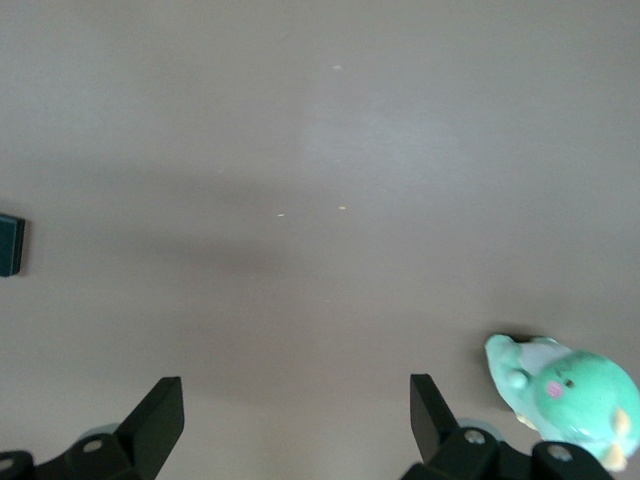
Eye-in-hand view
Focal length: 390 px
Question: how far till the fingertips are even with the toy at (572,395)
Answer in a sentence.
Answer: In the pointing direction, the distance still to close between the jaws and the toy at (572,395) is 22.7 cm.

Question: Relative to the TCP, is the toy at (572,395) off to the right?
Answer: Yes.

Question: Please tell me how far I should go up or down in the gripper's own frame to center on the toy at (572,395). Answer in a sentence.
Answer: The TCP, moving up or down in the tool frame to center on the toy at (572,395), needs to go 13.1 cm down.

